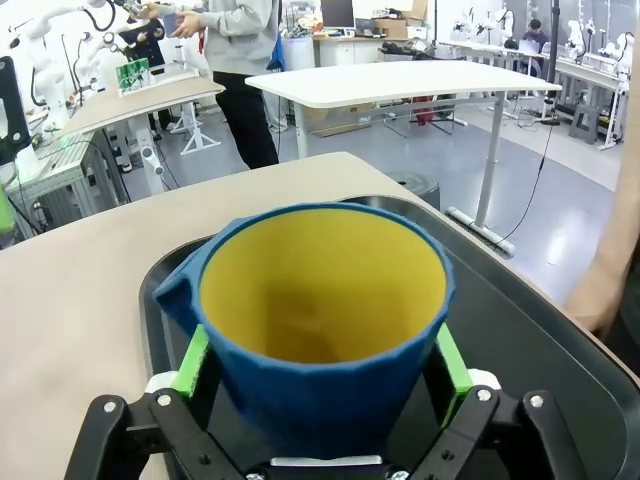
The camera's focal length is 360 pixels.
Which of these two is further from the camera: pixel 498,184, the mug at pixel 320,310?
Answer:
pixel 498,184
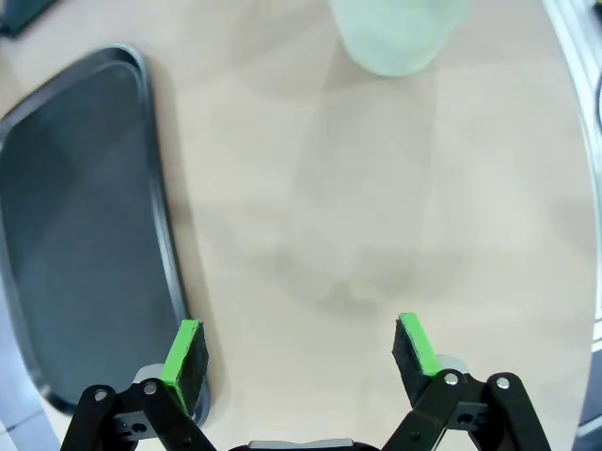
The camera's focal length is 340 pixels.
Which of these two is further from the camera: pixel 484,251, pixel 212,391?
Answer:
pixel 212,391
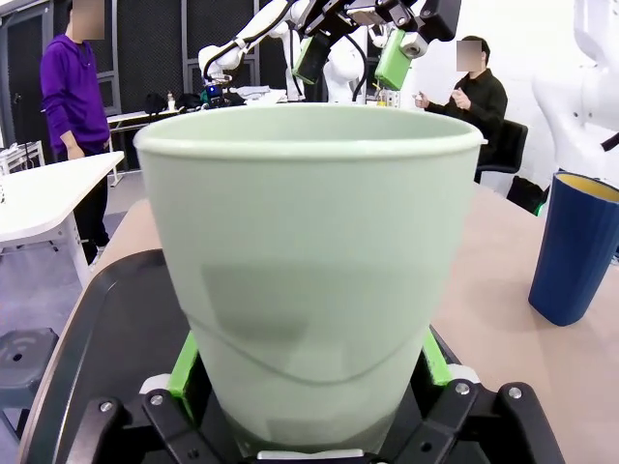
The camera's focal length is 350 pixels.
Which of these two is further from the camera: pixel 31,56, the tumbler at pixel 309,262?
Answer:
pixel 31,56
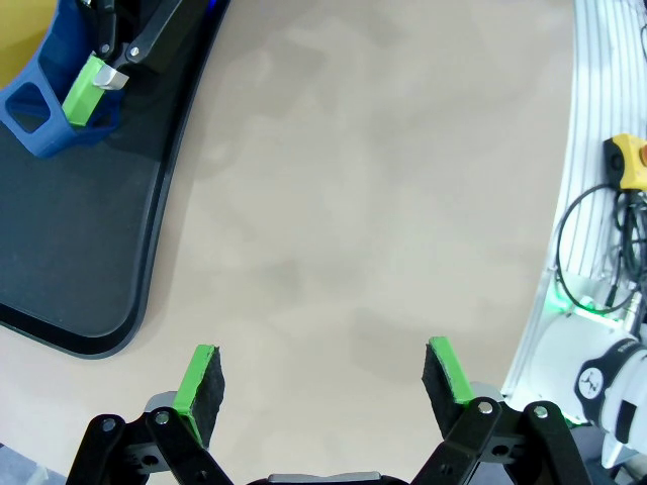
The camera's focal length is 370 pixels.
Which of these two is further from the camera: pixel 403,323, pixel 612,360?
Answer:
pixel 612,360
